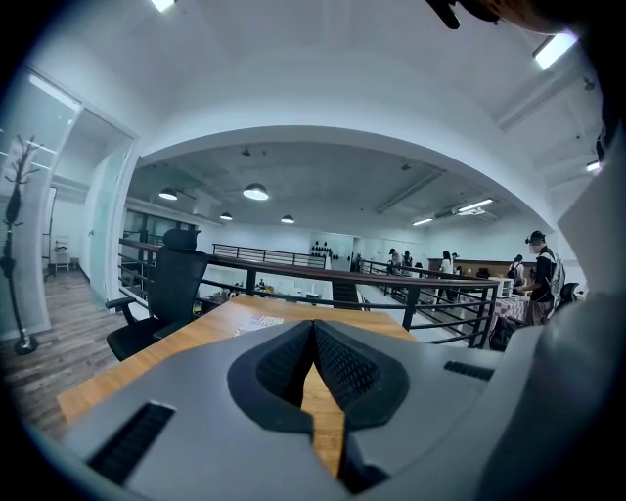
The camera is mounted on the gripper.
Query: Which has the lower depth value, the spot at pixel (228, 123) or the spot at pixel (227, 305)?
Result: spot at pixel (227, 305)
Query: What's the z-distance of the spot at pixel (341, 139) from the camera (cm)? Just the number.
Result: 126.3
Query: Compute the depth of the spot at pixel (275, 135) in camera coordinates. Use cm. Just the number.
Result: 127.0
